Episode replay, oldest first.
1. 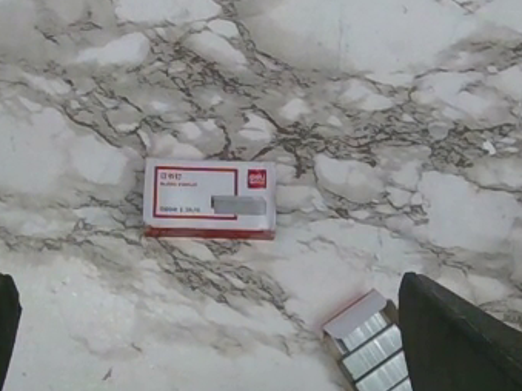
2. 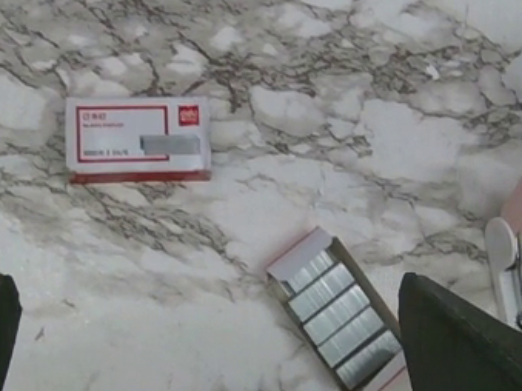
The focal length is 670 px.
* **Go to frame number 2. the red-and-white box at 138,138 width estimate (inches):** 1.5
